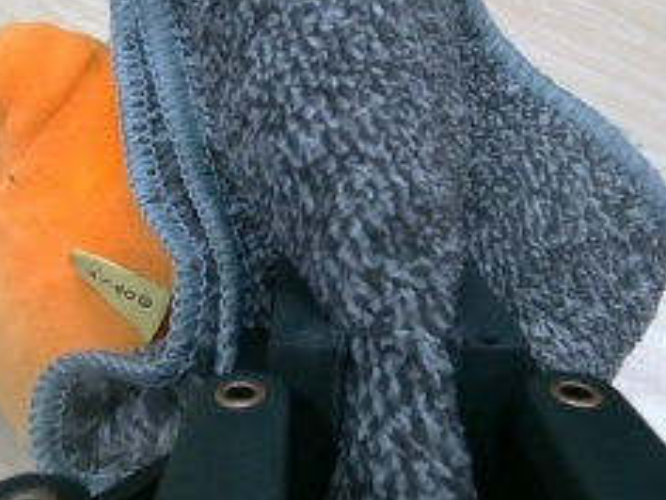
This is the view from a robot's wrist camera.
Operator: Where along the depth axis is the small yellowish tag at (122, 292), counting from the camera in inches?
Robot: 4.0
Operator: Need depth of the surface at (348, 447) from the camera. I need it in inches.
Robot: 2.9
Operator: In this photo, does the orange plush toy at (38, 201) lie less than 9.8 inches from the point the shot was taken from? Write 1 for yes and 0 for no.
Robot: 1
Operator: Work out how far the grey microfibre cloth at (385, 131) is from the camera's viewpoint. I need it in inches.
Robot: 3.3
Operator: From where the camera sits, does the surface at (619, 490) lie nearer than the surface at (520, 24)? Write 1 for yes and 0 for no.
Robot: 1
Operator: I'd like the distance from the camera to the surface at (117, 252). I need it in inches.
Robot: 4.1
Operator: For this image, determine the depth of the surface at (526, 244). I need it in inches.
Robot: 4.2
Operator: Of the two, the surface at (537, 255) and the surface at (294, 247), which is closest to the camera?
Robot: surface at (294, 247)
